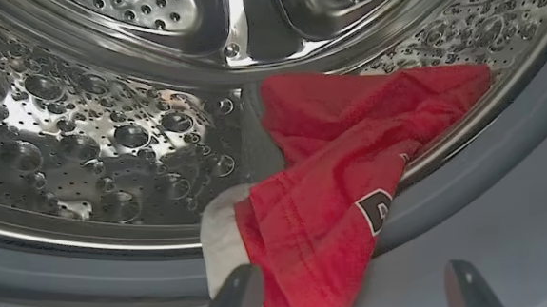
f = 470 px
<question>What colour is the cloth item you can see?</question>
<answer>Mostly red, with some white</answer>
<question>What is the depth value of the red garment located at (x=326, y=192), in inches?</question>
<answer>7.3 inches</answer>
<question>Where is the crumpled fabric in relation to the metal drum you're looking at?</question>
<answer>The fabric is partly inside the drum and draped over its front rim.</answer>
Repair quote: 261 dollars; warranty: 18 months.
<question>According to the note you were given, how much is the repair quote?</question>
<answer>The repair quote is 261 dollars.</answer>
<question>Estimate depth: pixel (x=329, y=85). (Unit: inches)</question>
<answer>11.5 inches</answer>
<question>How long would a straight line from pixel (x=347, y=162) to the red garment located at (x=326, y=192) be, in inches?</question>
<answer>0.8 inches</answer>
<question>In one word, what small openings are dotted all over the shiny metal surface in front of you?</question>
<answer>Holes</answer>
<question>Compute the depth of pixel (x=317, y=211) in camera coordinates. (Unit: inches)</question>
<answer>7.1 inches</answer>
